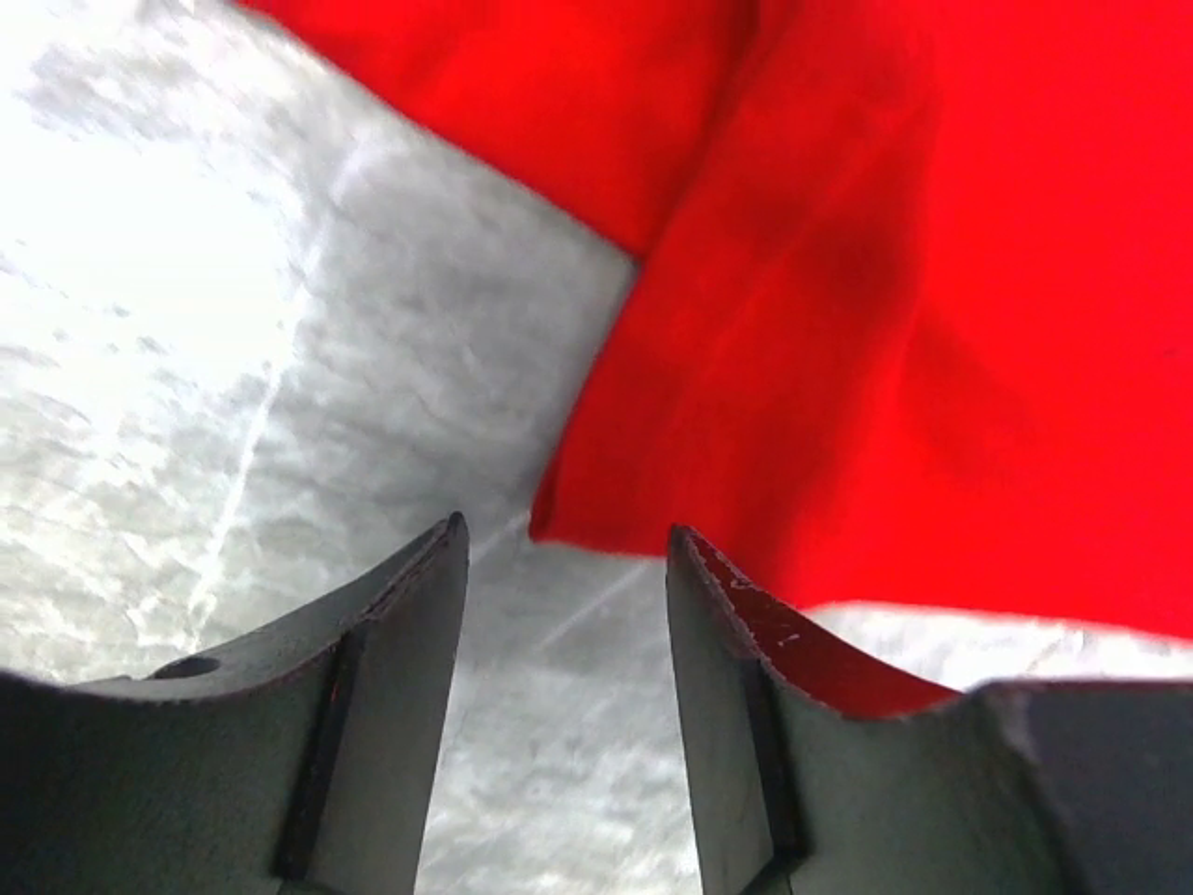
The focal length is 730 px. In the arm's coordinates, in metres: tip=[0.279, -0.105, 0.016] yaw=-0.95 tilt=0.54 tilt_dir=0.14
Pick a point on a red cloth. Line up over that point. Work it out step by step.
Red cloth: at (897, 358)
Where the gripper would land: (557, 522)
Error right in the image ~ 0.075 m
Error up in the image ~ 0.033 m
Image right, in the arm's axes = (cos(yaw), sin(yaw)) = (cos(-0.95), sin(-0.95)) = (0.582, -0.813)
Image up, in the arm's axes = (-sin(yaw), cos(yaw)) = (0.813, 0.582)
Move = error right * image right + error up * image up = 0.075 * (0.582, -0.813) + 0.033 * (0.813, 0.582) = (0.070, -0.042) m
New position = tip + move = (0.279, -0.105) + (0.070, -0.042) = (0.349, -0.147) m
Length of the move = sqrt(0.070**2 + (-0.042)**2) = 0.082 m
Lined up to begin with (within 0.02 m)? 0.082 >= 0.02, so no
